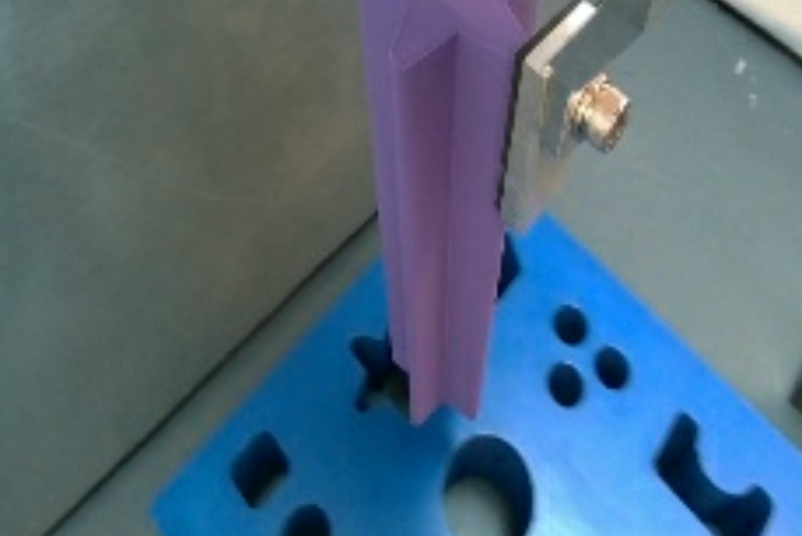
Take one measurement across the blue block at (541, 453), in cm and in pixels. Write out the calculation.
Actual size ~ 28.4 cm
Edges: (201, 453), (796, 453)
Size in the image = 796 - 201 = 595 px
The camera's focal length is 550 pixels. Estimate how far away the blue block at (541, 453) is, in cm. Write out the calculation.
Depth = focal length * actual size / size in the image = 550 * 28.4 / 595 = 26.3 cm
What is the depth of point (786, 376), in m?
0.338
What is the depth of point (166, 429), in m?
0.307
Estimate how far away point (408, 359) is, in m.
0.194
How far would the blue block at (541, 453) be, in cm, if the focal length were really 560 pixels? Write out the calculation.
Depth = focal length * actual size / size in the image = 560 * 28.4 / 595 = 26.7 cm
